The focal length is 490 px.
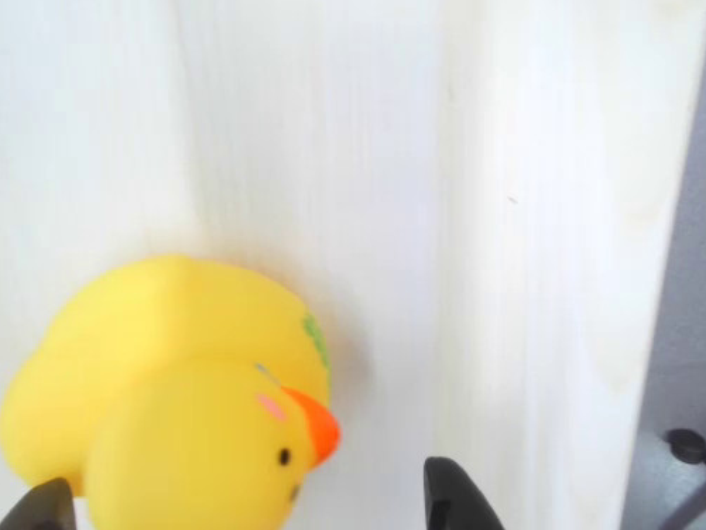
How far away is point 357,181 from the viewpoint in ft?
0.382

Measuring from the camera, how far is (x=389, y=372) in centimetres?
12.4

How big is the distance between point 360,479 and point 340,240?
0.065 meters

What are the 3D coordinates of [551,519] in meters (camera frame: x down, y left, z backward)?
(0.071, -0.055, -0.132)

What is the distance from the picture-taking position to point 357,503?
0.130 metres

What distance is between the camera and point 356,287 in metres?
0.121

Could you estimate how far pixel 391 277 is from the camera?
121mm

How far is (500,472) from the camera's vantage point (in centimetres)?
13.0

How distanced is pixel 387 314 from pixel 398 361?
0.042 ft

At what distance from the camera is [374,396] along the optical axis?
12.5cm

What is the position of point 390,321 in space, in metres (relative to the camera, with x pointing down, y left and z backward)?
(0.014, -0.009, -0.123)

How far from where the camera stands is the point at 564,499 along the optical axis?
13.2 centimetres

